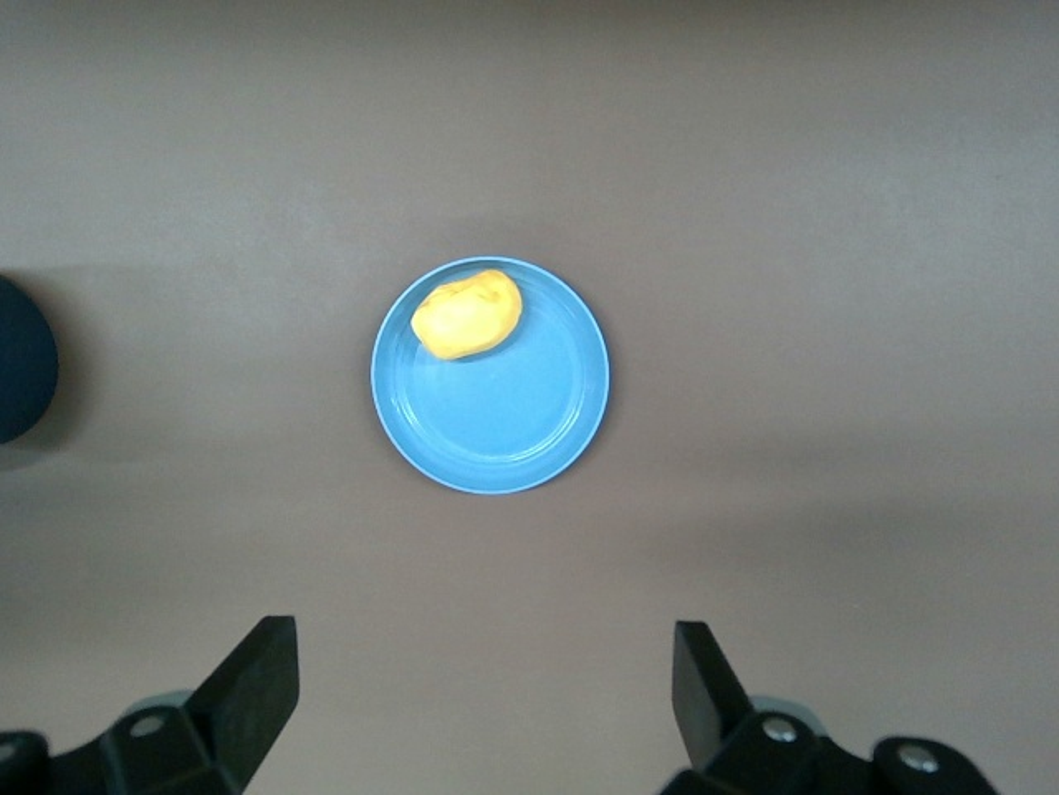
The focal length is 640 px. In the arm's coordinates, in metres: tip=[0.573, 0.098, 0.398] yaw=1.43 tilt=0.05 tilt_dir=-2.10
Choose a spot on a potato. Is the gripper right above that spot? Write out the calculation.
Potato: pixel (469, 315)
Spot straight below the gripper: (536, 424)
Error right in the picture: about -0.049 m
Error up in the picture: about 0.092 m
Picture right, in the arm's axes = (cos(yaw), sin(yaw)) = (cos(1.43), sin(1.43)) = (0.140, 0.990)
Picture up, in the arm's axes = (-sin(yaw), cos(yaw)) = (-0.990, 0.140)
Move = error right * picture right + error up * picture up = -0.049 * (0.140, 0.990) + 0.092 * (-0.990, 0.140) = (-0.098, -0.036) m
Goal = tip + move = (0.573, 0.098) + (-0.098, -0.036) = (0.475, 0.062) m
Length of the move = sqrt((-0.098)^2 + (-0.036)^2) = 0.104 m
Lined up (within 0.02 m)? 0.104 >= 0.02, so no
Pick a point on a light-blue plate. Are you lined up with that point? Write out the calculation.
Light-blue plate: pixel (493, 421)
Spot straight below the gripper: (536, 424)
Error right in the picture: about -0.037 m
Error up in the picture: about 0.002 m
Picture right, in the arm's axes = (cos(yaw), sin(yaw)) = (cos(1.43), sin(1.43)) = (0.140, 0.990)
Picture up, in the arm's axes = (-sin(yaw), cos(yaw)) = (-0.990, 0.140)
Move = error right * picture right + error up * picture up = -0.037 * (0.140, 0.990) + 0.002 * (-0.990, 0.140) = (-0.007, -0.036) m
Goal = tip + move = (0.573, 0.098) + (-0.007, -0.036) = (0.566, 0.062) m
Length of the move = sqrt((-0.007)^2 + (-0.036)^2) = 0.037 m
Lined up (within 0.02 m)? 0.037 >= 0.02, so no
